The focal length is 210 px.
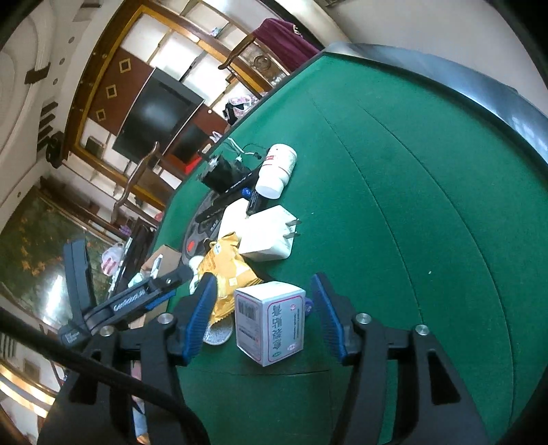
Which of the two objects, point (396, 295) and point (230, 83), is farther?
point (230, 83)

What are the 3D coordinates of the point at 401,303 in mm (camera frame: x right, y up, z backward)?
(77, -44, -94)

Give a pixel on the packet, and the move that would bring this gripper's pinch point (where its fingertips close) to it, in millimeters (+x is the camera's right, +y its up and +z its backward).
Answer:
(229,270), offset (-28, 0, -38)

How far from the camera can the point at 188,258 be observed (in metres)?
0.350

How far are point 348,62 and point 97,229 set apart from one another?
360.3cm

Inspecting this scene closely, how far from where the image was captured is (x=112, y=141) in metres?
2.036

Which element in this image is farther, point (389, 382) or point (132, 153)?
point (132, 153)

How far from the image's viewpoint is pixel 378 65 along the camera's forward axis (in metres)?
0.217

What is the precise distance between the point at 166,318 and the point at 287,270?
116 millimetres

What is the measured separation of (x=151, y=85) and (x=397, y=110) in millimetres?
2289

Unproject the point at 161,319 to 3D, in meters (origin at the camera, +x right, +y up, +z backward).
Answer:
(-0.043, -0.039, -0.074)

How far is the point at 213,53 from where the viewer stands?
1.450 metres

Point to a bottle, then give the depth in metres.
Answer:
(276,168), 0.216 metres

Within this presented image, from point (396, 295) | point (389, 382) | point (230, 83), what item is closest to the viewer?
point (389, 382)

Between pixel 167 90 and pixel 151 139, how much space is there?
0.635 meters

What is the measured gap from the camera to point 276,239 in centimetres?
17.4

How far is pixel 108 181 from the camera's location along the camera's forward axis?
2.402 meters

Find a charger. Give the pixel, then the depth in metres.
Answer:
(269, 236), 0.174 metres

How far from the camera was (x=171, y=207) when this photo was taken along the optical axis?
0.745 metres

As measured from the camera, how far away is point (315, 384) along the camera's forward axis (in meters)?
0.103

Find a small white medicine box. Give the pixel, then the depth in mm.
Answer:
[271,322], 106 mm
